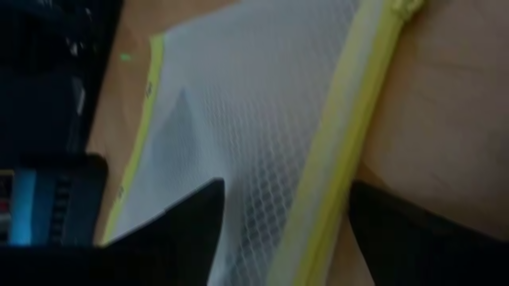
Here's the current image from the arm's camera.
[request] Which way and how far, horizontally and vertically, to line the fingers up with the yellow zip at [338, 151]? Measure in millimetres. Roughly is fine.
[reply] right 21, up 20
